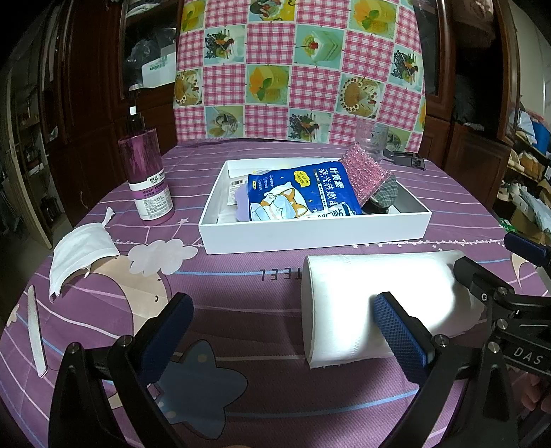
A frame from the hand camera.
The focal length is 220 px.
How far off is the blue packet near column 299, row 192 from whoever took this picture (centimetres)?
It's roughly 24.8 centimetres from the lens.

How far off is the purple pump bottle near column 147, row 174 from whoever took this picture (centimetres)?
It's roughly 24.1 centimetres from the lens.

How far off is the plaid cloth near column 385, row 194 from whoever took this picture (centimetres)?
It's roughly 24.7 centimetres from the lens.

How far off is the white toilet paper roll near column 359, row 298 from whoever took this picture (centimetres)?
It's roughly 11.3 centimetres from the lens.

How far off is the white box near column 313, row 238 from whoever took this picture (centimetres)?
It's roughly 22.0 centimetres from the lens.

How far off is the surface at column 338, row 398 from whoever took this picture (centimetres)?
It's roughly 10.5 centimetres from the lens.

